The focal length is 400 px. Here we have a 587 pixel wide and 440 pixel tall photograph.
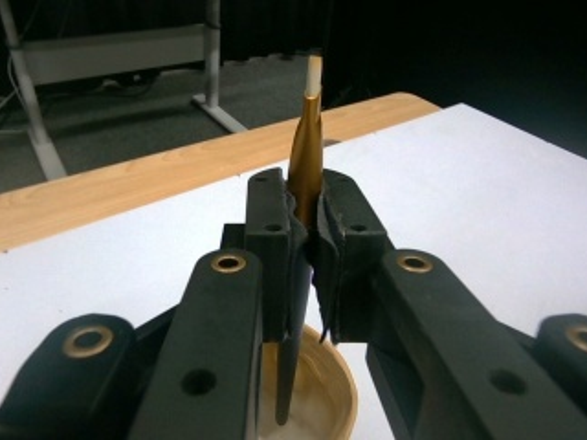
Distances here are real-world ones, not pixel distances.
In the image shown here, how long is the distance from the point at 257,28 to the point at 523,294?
7.645 feet

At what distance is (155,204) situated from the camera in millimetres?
334

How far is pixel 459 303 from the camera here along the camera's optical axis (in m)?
0.067

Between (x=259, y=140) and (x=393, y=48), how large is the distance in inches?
37.14

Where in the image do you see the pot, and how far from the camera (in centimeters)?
(312, 393), 17.4 centimeters

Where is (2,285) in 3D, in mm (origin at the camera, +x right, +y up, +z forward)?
(-191, -43, 249)

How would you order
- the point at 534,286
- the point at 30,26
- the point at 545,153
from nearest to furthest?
the point at 534,286, the point at 545,153, the point at 30,26

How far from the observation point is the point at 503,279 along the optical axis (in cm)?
32.7

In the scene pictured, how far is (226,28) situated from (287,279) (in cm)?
237.8

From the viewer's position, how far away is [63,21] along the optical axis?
154.9cm

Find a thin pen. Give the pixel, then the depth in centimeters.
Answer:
(303, 165), 10.7 centimeters

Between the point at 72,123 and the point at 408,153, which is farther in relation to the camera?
the point at 72,123

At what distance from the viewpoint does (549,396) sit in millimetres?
50

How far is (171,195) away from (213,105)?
1.558m

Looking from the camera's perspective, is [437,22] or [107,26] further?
[107,26]

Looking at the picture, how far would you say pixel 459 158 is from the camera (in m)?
0.475

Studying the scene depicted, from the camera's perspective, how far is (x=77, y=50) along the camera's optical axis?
4.657 feet

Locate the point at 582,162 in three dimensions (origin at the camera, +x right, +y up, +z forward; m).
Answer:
(0.355, 0.071, 0.509)

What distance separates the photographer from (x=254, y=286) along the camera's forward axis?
0.070 metres
